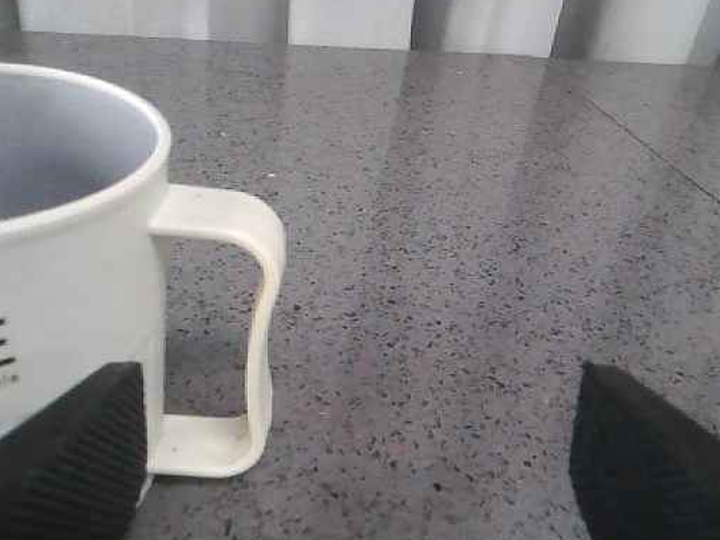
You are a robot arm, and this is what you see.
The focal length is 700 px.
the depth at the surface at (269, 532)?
185 mm, roughly.
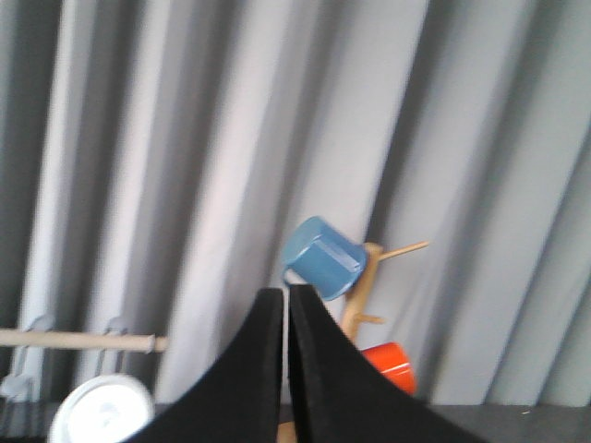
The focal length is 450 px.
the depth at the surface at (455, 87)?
605 mm, roughly.
